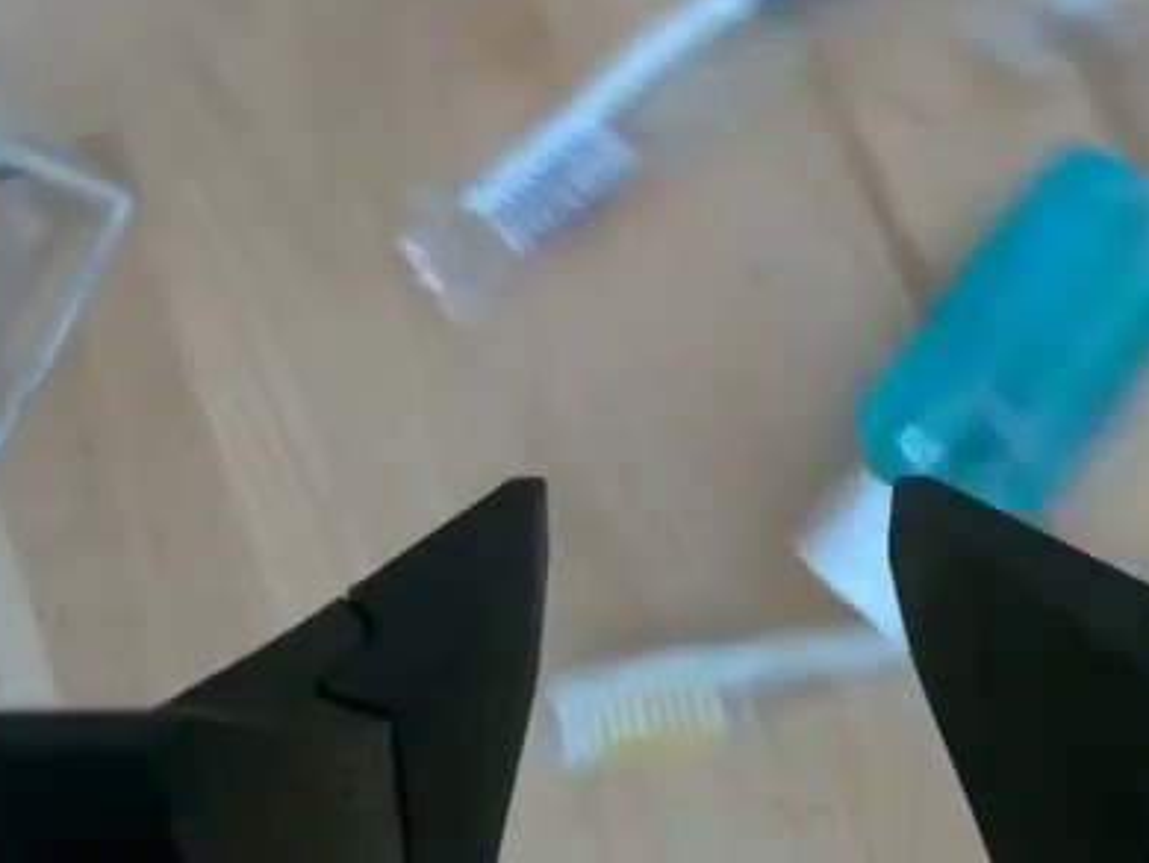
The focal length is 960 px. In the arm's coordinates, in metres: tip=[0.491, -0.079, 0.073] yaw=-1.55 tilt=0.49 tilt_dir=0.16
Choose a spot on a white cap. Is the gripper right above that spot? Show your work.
White cap: at (844, 543)
Spot straight below the gripper: (709, 495)
Offset right in the image ≈ 0.025 m
Offset up in the image ≈ -0.009 m
Image right, in the arm's axes = (cos(yaw), sin(yaw)) = (cos(-1.55), sin(-1.55)) = (0.021, -1.000)
Image up, in the arm's axes = (-sin(yaw), cos(yaw)) = (1.000, 0.021)
Move = offset right * image right + offset up * image up = 0.025 * (0.021, -1.000) + (-0.009) * (1.000, 0.021) = (-0.008, -0.025) m
Goal = tip + move = (0.491, -0.079) + (-0.008, -0.025) = (0.483, -0.104) m
Distance to move = sqrt((-0.008)^2 + (-0.025)^2) = 0.026 m
Lined up (within 0.02 m)? 0.026 >= 0.02, so no
